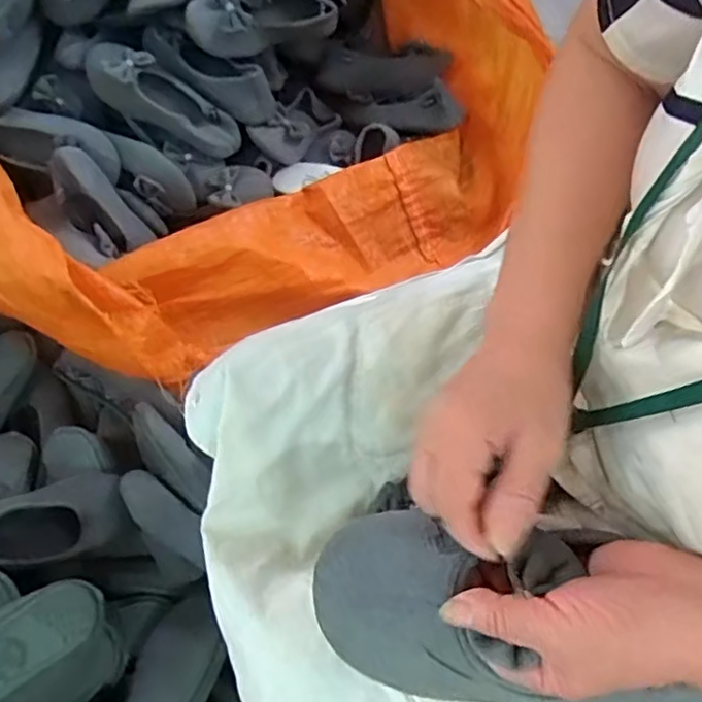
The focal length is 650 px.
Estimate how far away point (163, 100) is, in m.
0.931
